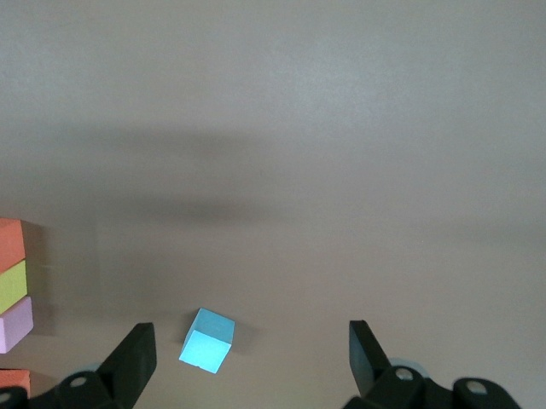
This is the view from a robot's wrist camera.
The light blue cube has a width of six centimetres.
